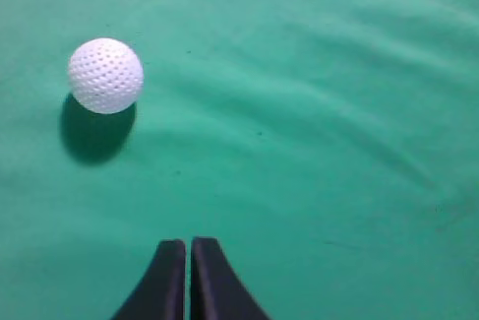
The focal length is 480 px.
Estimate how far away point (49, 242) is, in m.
0.26
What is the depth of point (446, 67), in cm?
29.4
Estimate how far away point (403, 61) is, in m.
0.29
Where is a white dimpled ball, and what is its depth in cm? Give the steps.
Location: (105, 69)
Endpoints: (99, 38), (113, 113)
Span in pixels = √((113 - 99)² + (113 - 38)²) = 76 px
Actual span ≈ 3.9 cm
Distance = focal length · actual span / span in pixels = 480 · 3.9 / 76 = 24.6 cm
